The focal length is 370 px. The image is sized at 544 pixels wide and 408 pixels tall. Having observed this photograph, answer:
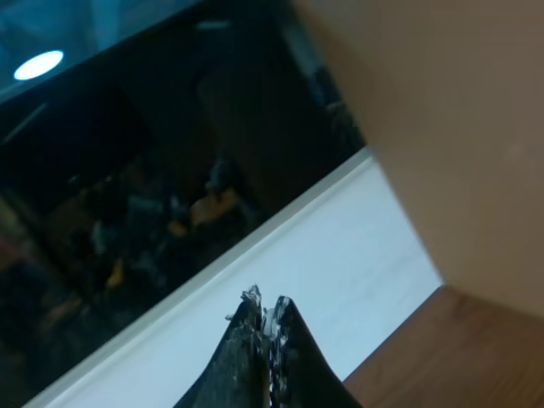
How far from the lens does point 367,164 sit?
81.9 cm

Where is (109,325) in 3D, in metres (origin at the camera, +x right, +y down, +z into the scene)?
(-1.102, 0.825, 2.444)

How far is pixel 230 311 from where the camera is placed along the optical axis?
70.3 centimetres

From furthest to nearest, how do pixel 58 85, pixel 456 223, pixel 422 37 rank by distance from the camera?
pixel 58 85
pixel 456 223
pixel 422 37

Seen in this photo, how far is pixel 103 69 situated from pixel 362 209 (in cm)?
220.1

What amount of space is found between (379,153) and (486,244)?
10.64 inches

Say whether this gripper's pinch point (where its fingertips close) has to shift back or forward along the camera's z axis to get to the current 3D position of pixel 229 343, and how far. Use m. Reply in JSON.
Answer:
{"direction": "back", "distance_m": 0.019}

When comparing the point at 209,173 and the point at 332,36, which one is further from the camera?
the point at 209,173

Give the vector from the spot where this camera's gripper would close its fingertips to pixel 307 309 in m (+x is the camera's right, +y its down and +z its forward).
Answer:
(0.077, 0.186, 0.674)

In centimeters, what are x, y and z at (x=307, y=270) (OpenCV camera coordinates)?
(7.3, 13.7, 76.7)

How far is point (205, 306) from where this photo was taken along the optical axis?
2.242ft

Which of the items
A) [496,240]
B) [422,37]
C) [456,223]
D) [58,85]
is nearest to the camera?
[422,37]

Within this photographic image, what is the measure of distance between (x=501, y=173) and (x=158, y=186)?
2.25 metres

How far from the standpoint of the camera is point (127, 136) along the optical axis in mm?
2437

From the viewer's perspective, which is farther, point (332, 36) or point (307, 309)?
point (307, 309)

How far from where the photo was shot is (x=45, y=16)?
6.063 feet

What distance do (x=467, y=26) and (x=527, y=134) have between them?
0.17m

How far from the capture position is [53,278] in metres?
2.31

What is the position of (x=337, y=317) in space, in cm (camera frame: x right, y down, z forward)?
(14.0, 24.5, 79.8)

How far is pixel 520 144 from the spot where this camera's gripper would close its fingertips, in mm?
569

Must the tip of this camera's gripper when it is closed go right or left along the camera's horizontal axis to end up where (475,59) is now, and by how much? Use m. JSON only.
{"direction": "right", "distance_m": 0.280}

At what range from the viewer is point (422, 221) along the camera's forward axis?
0.82 metres

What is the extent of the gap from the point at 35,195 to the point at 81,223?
12.88 inches

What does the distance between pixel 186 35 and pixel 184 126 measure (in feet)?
2.05

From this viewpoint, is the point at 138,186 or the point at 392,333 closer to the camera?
the point at 392,333

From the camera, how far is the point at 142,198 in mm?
2490

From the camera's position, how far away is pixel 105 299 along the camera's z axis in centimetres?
243.4
